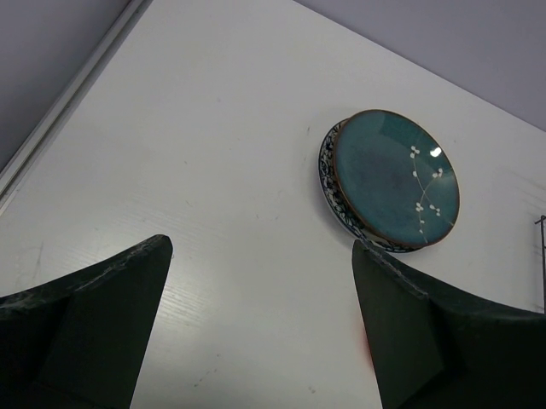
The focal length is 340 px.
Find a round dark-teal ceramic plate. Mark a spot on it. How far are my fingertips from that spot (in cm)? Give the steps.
Where the fingertips would meet: pixel (259, 245), depth: about 14.9 cm
Round dark-teal ceramic plate: pixel (395, 175), depth: about 49.6 cm
Ahead = object depth - fingertip depth = 49.6 - 14.9 = 34.7 cm
Right of the fingertips: about 18.8 cm
Down from the fingertips: about -6.5 cm
Straight-line distance = sqrt(ahead^2 + right^2 + down^2) = sqrt(34.7^2 + 18.8^2 + (-6.5)^2) = 40.0 cm
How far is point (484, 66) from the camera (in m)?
0.64
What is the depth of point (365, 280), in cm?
12.7
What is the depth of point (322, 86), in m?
0.56
